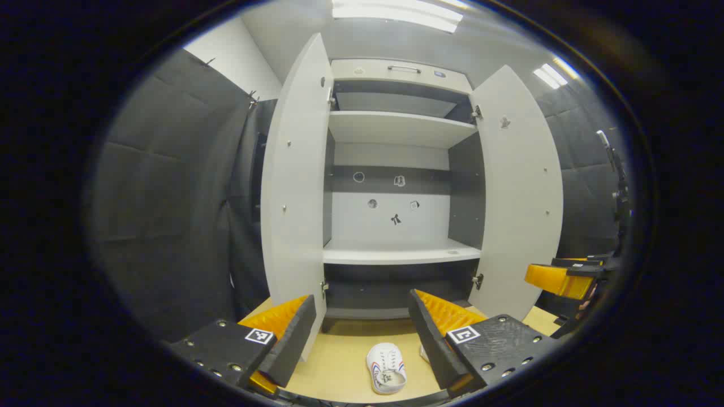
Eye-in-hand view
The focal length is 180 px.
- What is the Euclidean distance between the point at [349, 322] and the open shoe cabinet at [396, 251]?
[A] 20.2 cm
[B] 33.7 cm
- [B]
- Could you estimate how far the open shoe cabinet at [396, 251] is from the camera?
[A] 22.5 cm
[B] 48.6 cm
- [B]
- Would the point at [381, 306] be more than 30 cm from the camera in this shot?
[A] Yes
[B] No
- [A]
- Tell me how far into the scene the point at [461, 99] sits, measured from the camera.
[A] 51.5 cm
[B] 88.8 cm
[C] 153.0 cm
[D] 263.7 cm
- [A]
